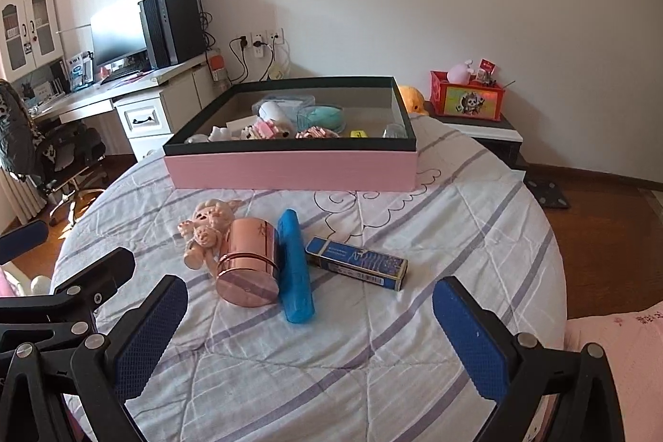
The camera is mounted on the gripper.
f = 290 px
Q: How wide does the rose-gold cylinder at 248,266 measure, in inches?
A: 1.6 inches
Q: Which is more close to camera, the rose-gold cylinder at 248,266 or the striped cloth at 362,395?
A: the striped cloth
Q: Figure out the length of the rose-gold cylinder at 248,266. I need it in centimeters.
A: 6.6 centimeters
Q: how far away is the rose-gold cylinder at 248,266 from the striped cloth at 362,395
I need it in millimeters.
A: 108 millimeters
